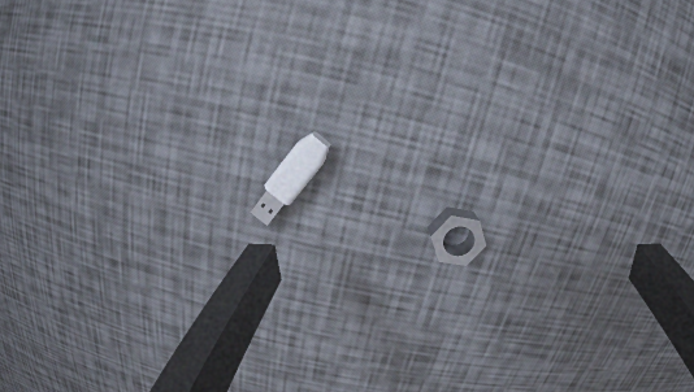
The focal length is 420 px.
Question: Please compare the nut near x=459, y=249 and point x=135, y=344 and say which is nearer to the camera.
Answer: The nut near x=459, y=249.

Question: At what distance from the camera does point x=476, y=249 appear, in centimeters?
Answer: 15.1 centimeters.

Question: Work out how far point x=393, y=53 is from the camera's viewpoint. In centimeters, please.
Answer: 14.1 centimeters.

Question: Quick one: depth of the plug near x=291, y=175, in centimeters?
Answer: 14.4 centimeters.

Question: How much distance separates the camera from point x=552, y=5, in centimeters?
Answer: 13.0 centimeters.

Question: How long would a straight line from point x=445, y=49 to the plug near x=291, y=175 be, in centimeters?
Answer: 7.0 centimeters.

